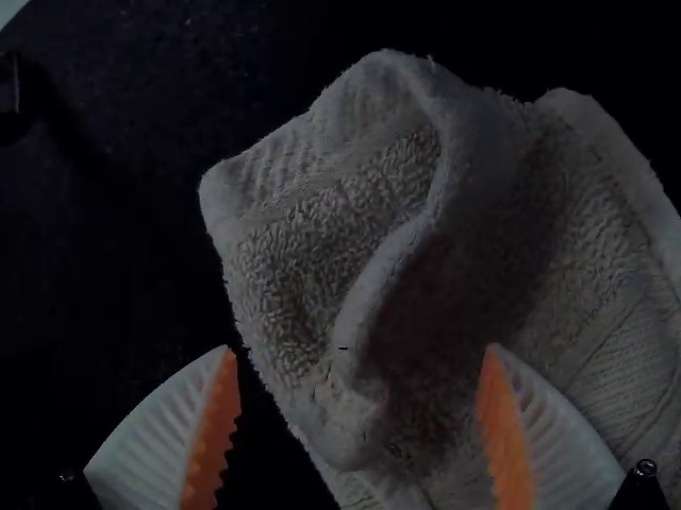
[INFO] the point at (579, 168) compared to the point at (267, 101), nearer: the point at (579, 168)
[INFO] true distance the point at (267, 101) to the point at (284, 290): 100 millimeters
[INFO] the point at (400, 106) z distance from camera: 125 millimeters
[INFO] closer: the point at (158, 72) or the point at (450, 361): the point at (450, 361)
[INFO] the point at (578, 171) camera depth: 132 millimeters
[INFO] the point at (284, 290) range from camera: 129 millimeters
